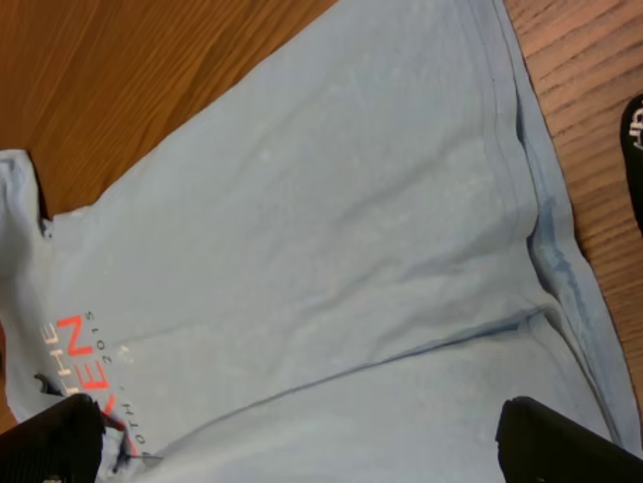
The corner fabric seen at column 317, row 287, left of the hand or right of it? Tell me briefly. -> Right, I think.
How far ahead, along the approach direction, is the corner fabric seen at column 317, row 287 from the gripper fingers? Answer in a sentence. -> That'd be 7.4 in.
